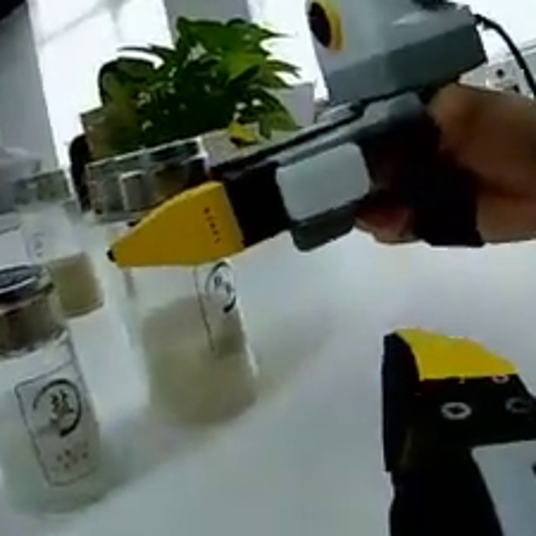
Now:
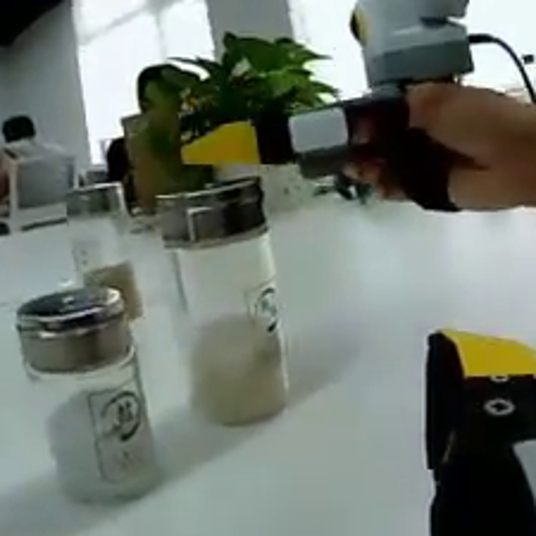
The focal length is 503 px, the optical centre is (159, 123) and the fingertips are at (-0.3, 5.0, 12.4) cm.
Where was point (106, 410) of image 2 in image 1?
[38, 401]
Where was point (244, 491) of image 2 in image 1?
[206, 496]
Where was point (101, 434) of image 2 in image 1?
[36, 429]
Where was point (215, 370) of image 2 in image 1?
[169, 361]
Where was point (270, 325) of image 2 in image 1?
[226, 304]
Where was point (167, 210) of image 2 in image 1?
[99, 178]
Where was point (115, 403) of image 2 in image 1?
[48, 393]
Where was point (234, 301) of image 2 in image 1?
[183, 280]
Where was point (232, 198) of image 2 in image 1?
[168, 159]
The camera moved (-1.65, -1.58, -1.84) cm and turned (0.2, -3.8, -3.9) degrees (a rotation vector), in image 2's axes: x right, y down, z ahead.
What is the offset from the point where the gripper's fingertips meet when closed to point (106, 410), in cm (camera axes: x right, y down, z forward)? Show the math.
Same point in image 1: (38, 401)
Lens distortion: too large to triangulate
Depth by eye ≈ 16.4 cm
Right of the camera ≈ -2.0 cm
Down from the camera ≈ 10.7 cm
From the fingertips = (right, down, depth) - fingertips = (-2.0, 10.7, 16.4) - (-0.3, 5.0, 12.4) = (-1.7, 5.7, 4.0) cm
Would the fingertips close on that exact spot? no
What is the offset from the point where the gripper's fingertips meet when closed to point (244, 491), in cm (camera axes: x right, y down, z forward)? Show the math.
Same point in image 1: (206, 496)
Lens distortion: too large to triangulate
Depth by eye ≈ 15.8 cm
Right of the camera ≈ 3.4 cm
Down from the camera ≈ 14.6 cm
From the fingertips = (right, down, depth) - fingertips = (3.4, 14.6, 15.8) - (-0.3, 5.0, 12.4) = (3.7, 9.6, 3.4) cm
Would the fingertips close on that exact spot? no
